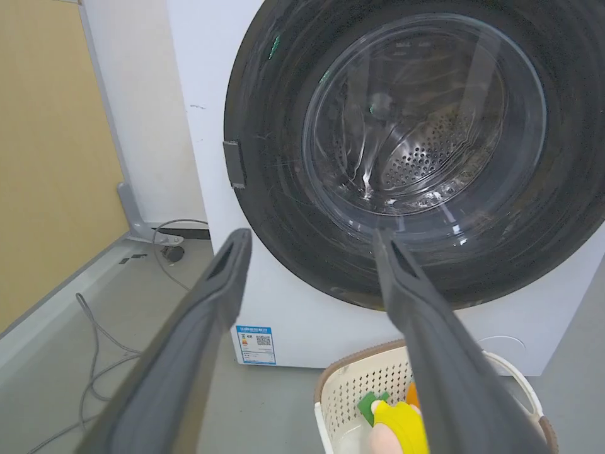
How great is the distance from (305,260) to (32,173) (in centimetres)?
75.0

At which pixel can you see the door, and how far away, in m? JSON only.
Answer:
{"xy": [441, 145], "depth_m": 0.426}

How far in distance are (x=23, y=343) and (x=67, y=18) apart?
859 millimetres

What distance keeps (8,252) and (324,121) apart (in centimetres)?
79.4

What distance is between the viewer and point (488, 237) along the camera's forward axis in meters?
0.42

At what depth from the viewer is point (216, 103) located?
396mm

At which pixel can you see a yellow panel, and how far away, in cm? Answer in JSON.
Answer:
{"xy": [0, 157], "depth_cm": 68.3}

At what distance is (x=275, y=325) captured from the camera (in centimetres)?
58.3

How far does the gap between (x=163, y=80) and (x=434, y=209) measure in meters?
0.90

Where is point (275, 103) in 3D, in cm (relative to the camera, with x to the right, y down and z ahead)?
(-3.4, -15.0, 37.1)

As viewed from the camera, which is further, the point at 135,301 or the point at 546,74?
the point at 135,301

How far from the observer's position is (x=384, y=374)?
0.54 meters

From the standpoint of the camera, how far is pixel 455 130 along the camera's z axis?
411 mm

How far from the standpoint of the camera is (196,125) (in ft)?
1.36

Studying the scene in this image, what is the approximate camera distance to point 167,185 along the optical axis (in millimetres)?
1112

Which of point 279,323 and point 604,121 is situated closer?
point 604,121

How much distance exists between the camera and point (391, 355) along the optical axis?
52.5 centimetres

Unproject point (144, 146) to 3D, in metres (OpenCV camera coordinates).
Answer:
(-0.535, -0.271, 1.051)
